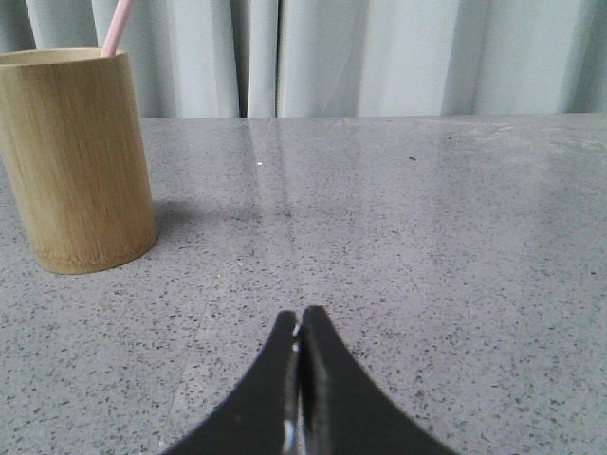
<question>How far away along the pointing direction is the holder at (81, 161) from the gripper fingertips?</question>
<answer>16.4 cm</answer>
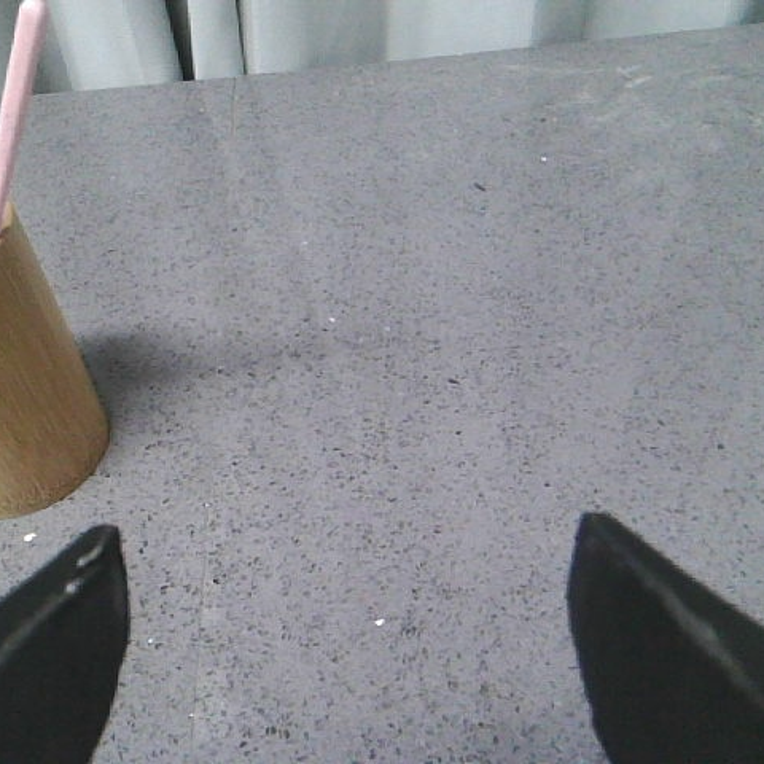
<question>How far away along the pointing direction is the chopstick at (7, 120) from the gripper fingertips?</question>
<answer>16.7 cm</answer>
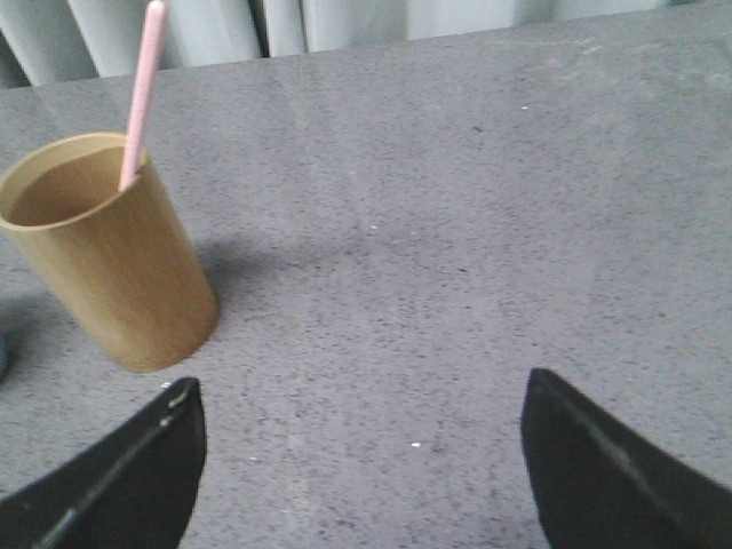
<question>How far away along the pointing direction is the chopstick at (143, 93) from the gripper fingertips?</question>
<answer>17.0 cm</answer>
